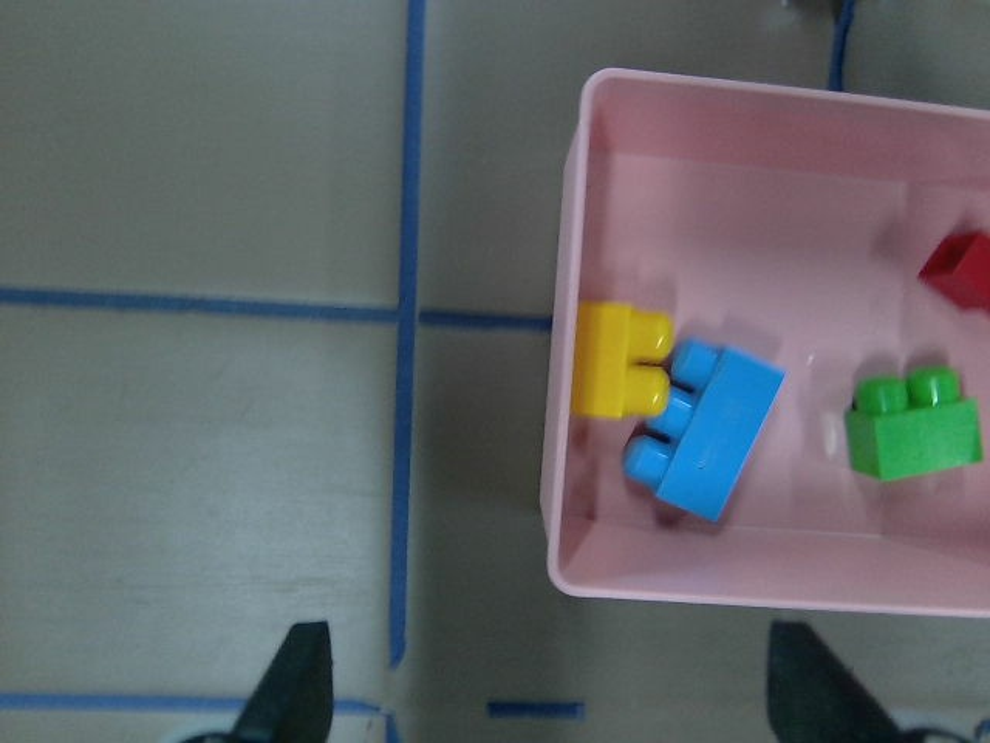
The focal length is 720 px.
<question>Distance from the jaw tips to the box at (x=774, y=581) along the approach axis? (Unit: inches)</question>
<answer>Roughly 7.5 in.</answer>
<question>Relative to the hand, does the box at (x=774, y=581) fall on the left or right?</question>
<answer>For the box at (x=774, y=581), it's right.</answer>
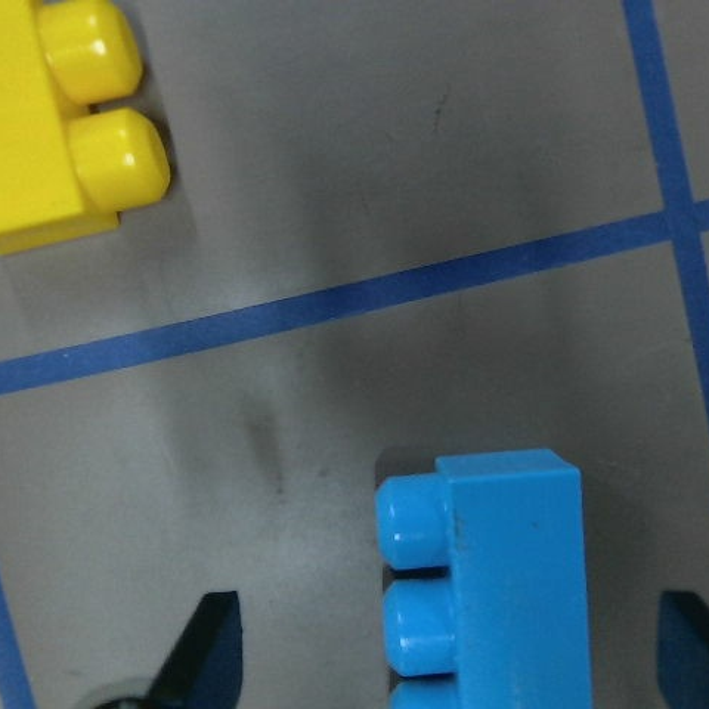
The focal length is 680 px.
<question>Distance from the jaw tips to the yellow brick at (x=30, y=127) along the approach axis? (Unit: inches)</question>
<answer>Roughly 1.1 in.</answer>
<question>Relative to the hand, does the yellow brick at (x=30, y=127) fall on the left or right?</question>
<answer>For the yellow brick at (x=30, y=127), it's left.</answer>
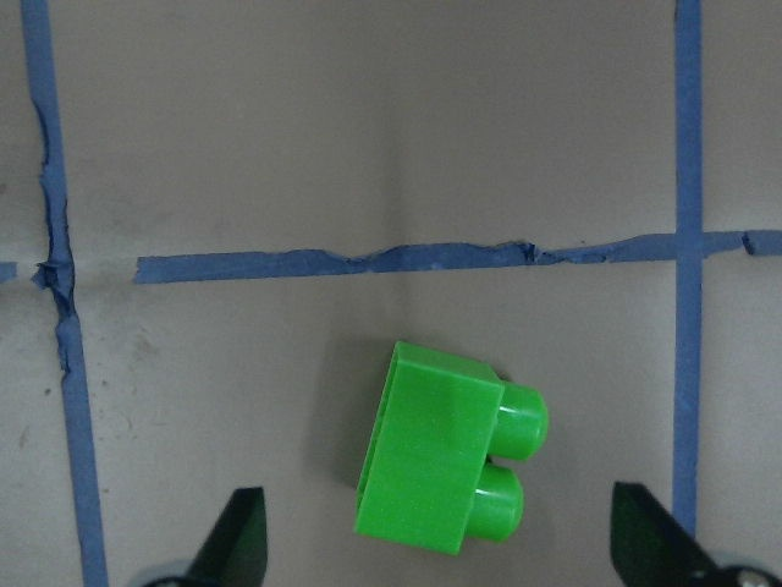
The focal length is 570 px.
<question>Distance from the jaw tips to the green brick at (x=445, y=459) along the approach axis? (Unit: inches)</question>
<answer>Roughly 1.2 in.</answer>
